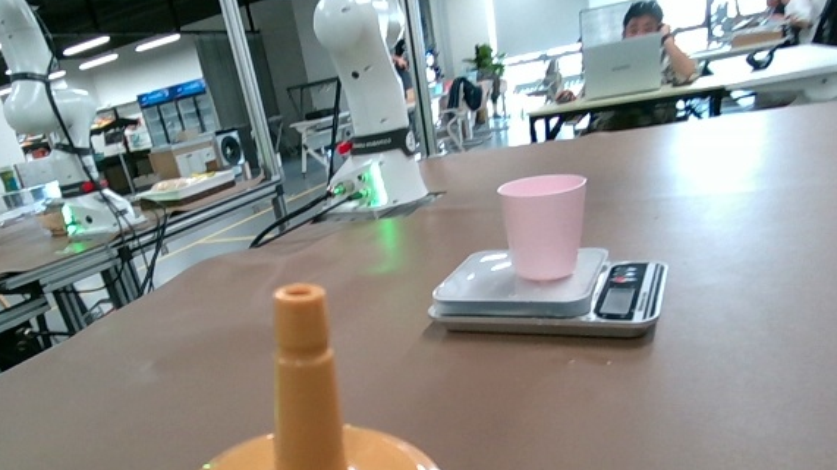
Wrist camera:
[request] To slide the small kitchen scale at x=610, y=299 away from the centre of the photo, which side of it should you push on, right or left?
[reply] left
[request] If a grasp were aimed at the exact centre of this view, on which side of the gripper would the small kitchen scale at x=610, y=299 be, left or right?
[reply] right
